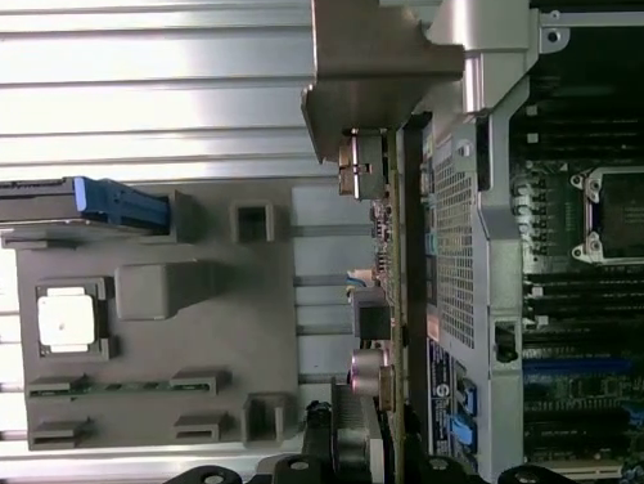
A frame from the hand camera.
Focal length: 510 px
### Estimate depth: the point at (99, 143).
Approximately 41 centimetres.

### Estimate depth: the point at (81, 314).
Approximately 39 centimetres.

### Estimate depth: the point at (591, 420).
Approximately 38 centimetres.

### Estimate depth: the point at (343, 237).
Approximately 41 centimetres.

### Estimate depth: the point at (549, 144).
Approximately 38 centimetres.

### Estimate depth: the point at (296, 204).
Approximately 41 centimetres.

